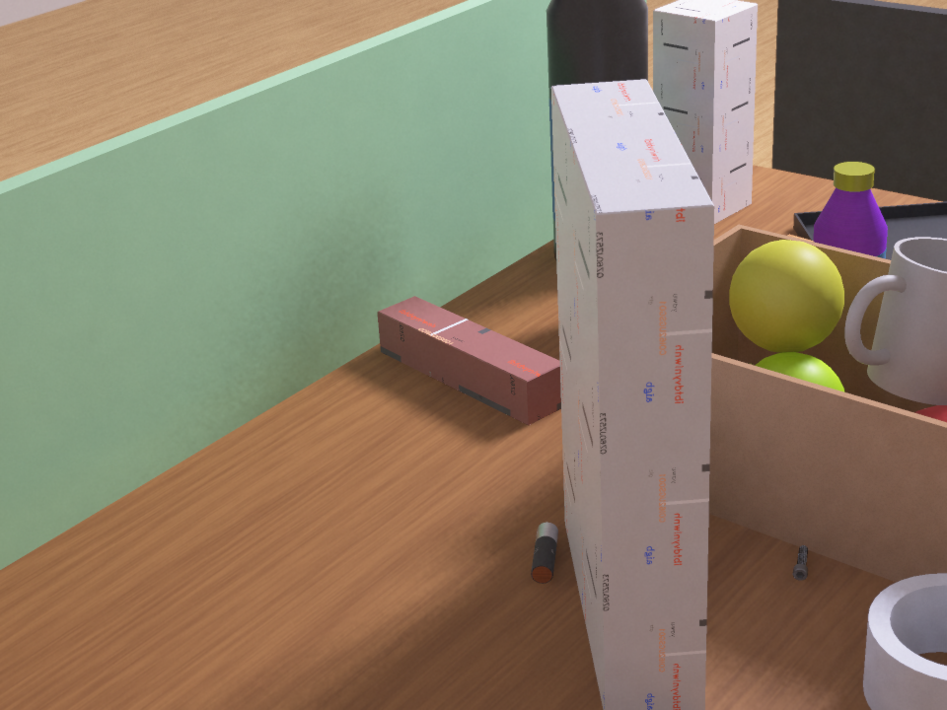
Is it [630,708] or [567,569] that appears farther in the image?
[567,569]

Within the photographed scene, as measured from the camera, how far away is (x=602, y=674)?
34.61 inches

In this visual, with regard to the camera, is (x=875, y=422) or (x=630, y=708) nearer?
(x=630, y=708)

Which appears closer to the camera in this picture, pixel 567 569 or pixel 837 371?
pixel 567 569

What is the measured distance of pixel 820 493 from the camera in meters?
0.994

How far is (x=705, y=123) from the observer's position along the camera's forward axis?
1463 millimetres

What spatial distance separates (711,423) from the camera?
1029mm

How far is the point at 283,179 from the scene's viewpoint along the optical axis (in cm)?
127.7

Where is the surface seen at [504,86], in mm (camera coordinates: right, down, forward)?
(30, -257, 1491)

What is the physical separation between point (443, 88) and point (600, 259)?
70.0cm

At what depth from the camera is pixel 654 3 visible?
18.074ft

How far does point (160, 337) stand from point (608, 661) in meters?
0.505

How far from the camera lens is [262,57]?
16.960ft

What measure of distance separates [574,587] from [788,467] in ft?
0.517

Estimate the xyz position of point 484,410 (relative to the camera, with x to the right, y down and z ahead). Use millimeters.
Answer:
(9, 43, 1206)

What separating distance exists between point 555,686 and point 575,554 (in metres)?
0.109

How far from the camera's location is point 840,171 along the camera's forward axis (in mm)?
1184

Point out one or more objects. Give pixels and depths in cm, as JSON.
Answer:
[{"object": "bolt", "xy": [801, 564], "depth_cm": 98.9}]
